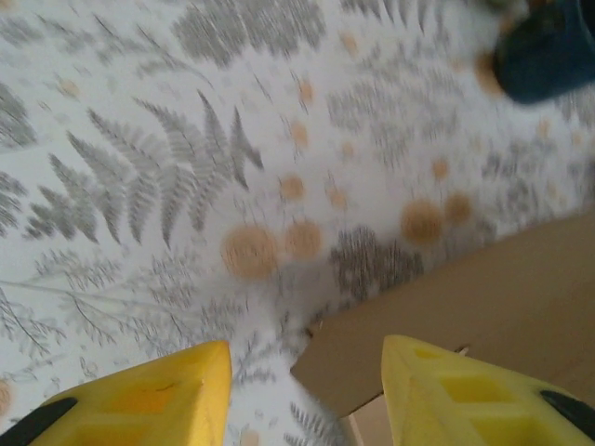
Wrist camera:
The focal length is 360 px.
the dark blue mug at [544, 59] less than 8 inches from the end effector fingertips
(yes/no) no
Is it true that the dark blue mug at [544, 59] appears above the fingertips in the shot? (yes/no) yes
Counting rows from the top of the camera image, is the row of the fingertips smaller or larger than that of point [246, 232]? larger
